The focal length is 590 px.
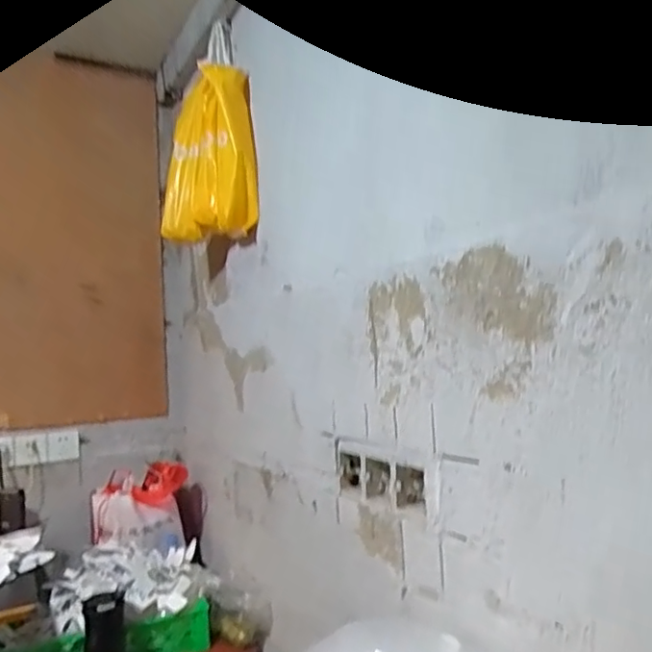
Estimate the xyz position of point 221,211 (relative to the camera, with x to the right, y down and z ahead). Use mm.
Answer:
(-248, -273, 1401)

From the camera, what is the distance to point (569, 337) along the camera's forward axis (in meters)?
0.645

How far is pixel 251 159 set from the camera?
4.548 feet

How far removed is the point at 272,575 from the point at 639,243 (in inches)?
44.63

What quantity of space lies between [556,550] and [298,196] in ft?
2.582

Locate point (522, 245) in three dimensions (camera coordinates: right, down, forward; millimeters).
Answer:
(235, -96, 703)

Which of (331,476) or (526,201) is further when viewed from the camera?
(331,476)

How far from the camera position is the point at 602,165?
0.609m

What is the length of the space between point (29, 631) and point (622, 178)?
4.998 ft

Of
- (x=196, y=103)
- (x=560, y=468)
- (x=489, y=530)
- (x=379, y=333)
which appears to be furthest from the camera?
(x=196, y=103)

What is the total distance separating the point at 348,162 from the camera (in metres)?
1.021

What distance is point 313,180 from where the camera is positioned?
112.0 centimetres

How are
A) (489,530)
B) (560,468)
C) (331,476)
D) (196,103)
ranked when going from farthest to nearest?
(196,103) → (331,476) → (489,530) → (560,468)

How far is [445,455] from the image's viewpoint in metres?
0.831

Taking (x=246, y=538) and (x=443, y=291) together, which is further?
(x=246, y=538)

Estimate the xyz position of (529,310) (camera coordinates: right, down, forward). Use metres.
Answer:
(0.240, -0.019, 0.696)

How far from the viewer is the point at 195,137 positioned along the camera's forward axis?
1.467 meters

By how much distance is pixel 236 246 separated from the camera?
1532 millimetres

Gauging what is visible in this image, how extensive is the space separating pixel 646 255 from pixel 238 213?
3.245ft

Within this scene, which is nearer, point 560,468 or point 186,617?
point 560,468

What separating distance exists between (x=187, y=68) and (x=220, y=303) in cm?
77.7

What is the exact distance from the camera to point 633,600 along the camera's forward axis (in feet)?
1.929

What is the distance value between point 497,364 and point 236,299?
89.6 cm
